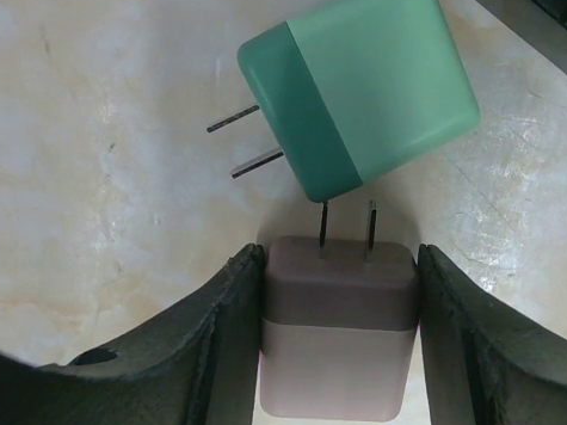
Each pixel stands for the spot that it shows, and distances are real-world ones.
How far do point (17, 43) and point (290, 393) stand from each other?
117mm

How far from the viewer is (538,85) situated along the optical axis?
0.434ft

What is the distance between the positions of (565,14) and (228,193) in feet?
0.315

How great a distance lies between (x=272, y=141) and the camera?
143 mm

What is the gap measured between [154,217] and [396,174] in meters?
0.071

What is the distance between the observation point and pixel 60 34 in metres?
0.138

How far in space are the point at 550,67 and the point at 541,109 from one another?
1.1 cm

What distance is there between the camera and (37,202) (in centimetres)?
15.5

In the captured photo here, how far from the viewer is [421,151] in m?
0.115

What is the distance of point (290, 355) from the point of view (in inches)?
5.33

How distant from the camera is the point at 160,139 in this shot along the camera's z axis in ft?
0.478

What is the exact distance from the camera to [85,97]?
0.143m

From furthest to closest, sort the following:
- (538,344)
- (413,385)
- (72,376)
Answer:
(413,385) → (538,344) → (72,376)

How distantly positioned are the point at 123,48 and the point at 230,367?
0.092 metres

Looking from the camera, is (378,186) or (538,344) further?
(378,186)

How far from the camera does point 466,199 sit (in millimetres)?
145

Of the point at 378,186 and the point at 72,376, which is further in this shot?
the point at 378,186

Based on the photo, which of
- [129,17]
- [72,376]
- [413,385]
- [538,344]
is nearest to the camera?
[72,376]

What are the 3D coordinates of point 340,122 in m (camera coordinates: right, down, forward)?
(0.013, -0.020, 0.113)

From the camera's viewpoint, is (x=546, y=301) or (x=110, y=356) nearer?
(x=110, y=356)

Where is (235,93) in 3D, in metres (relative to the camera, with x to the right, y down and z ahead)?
(-0.012, -0.032, 0.140)

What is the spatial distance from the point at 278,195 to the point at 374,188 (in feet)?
0.090

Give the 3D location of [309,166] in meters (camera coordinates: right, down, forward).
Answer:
(0.006, -0.011, 0.118)
